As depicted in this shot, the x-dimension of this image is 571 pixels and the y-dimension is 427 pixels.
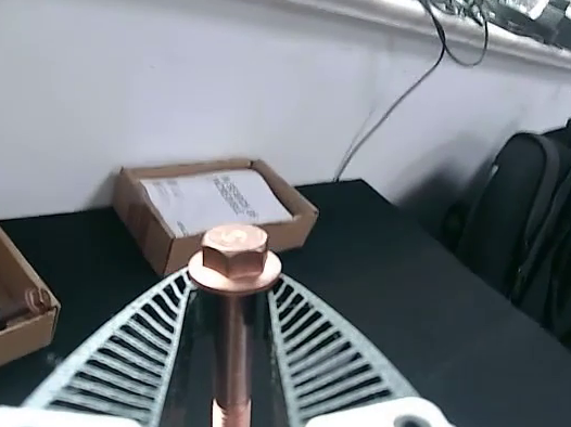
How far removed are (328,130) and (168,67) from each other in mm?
279

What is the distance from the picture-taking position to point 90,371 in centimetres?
9.1

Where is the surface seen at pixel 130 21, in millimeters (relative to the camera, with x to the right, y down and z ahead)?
(-129, -161, 405)

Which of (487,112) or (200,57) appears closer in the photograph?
(200,57)

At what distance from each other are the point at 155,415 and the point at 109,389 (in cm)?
1.1

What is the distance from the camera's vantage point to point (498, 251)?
89.3 cm

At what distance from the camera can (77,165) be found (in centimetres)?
45.7

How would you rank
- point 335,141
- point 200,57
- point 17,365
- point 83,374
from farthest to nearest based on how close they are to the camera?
point 335,141 > point 200,57 > point 17,365 > point 83,374

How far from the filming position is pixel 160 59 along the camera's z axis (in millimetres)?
445

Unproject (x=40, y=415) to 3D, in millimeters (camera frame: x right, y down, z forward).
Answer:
(-38, 32, 78)

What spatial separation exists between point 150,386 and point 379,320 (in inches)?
18.00

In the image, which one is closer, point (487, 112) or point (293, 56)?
point (293, 56)

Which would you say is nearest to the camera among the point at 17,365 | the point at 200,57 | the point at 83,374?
the point at 83,374

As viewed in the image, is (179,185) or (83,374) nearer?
(83,374)

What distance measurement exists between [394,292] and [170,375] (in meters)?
0.510

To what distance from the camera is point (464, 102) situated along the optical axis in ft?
2.831

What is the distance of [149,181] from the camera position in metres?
0.474

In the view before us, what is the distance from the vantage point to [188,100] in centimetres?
49.4

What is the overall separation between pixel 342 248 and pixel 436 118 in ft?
1.200

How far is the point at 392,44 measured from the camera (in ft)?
2.137

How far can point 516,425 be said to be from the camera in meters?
0.486

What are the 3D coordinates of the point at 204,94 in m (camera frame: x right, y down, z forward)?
(-0.083, -0.123, 0.503)

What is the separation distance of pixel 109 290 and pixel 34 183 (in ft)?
0.429
